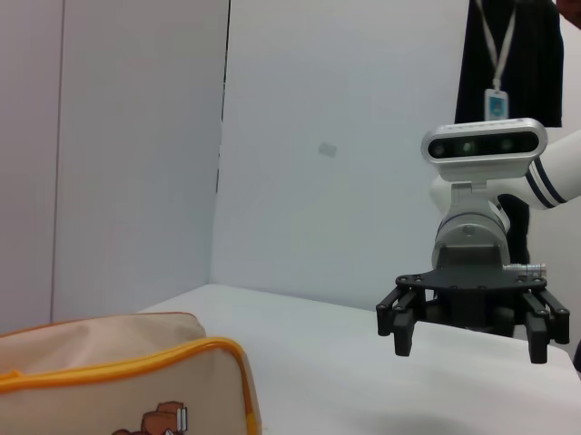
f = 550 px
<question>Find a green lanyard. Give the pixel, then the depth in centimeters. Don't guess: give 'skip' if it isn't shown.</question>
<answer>skip</answer>
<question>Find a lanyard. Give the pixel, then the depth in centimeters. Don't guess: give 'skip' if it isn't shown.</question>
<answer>[505, 48], 87 cm</answer>
